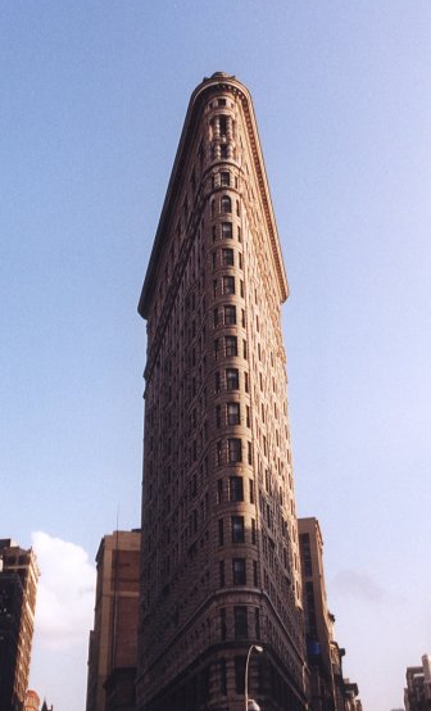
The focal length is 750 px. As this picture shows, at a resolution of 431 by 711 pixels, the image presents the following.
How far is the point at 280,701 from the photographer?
68612mm

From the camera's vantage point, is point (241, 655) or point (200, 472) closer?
point (241, 655)

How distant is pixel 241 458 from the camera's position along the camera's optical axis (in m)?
72.6

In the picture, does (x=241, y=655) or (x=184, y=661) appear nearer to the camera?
(x=241, y=655)

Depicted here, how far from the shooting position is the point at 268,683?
63.5 m

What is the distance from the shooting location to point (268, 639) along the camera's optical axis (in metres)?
67.0

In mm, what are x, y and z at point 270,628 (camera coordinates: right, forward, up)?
(5039, 69453, -25216)

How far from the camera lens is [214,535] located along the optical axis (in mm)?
70020

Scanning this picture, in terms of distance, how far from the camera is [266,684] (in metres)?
62.7

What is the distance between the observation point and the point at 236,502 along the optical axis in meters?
70.3

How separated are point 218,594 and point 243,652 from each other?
5.50 metres

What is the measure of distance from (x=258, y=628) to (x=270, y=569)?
1078 cm

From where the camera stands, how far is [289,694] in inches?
3037

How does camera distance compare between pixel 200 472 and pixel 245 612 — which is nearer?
pixel 245 612

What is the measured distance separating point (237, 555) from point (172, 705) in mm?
22429

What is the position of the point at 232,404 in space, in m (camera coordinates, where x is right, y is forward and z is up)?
(1.75, 75.66, -5.00)

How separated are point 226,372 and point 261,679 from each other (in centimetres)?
2943

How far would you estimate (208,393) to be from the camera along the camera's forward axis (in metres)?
78.8

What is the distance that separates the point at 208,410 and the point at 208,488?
8294mm

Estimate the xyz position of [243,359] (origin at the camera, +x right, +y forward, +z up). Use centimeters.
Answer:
(290, 7895, -49)

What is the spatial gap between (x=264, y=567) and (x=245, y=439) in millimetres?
12256
